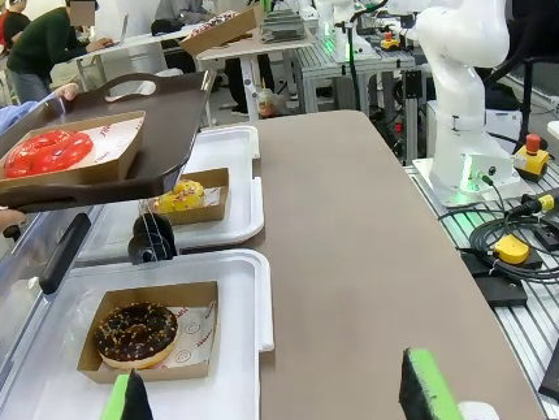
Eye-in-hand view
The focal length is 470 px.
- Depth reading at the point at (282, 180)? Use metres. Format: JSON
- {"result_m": 0.828}
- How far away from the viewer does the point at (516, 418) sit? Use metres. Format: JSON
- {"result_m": 0.370}
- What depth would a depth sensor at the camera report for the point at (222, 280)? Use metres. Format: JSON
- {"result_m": 0.575}
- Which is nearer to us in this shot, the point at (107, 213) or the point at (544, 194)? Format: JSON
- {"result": "point at (107, 213)"}
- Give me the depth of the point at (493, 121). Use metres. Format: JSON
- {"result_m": 2.251}
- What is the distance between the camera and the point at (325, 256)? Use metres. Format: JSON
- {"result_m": 0.623}
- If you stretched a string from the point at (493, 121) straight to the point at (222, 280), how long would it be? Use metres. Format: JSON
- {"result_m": 2.123}
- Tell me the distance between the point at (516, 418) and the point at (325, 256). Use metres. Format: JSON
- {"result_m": 0.326}
